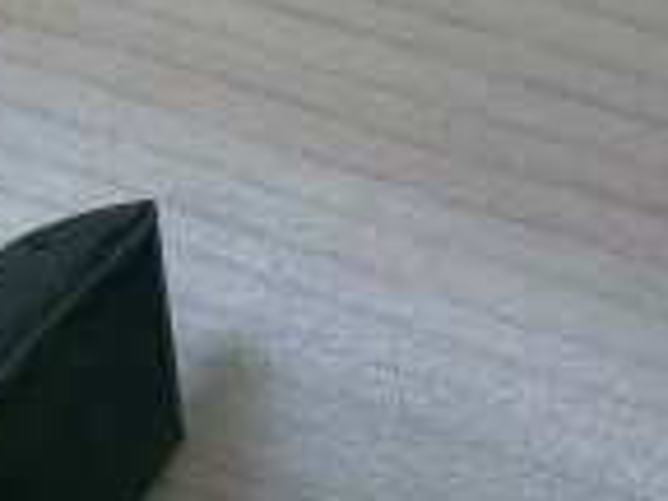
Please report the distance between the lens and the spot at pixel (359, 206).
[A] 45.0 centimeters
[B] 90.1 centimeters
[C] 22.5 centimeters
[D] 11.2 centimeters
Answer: D
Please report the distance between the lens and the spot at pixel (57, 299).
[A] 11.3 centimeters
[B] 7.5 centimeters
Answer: B
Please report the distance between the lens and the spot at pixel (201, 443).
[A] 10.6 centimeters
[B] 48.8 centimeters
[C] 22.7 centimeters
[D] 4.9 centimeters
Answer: A
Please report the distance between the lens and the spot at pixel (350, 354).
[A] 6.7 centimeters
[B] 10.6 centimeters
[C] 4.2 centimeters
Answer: B
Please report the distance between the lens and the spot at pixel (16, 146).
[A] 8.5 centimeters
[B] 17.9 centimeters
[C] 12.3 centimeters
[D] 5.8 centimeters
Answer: C
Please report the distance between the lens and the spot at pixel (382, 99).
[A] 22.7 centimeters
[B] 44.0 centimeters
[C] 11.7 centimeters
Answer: C
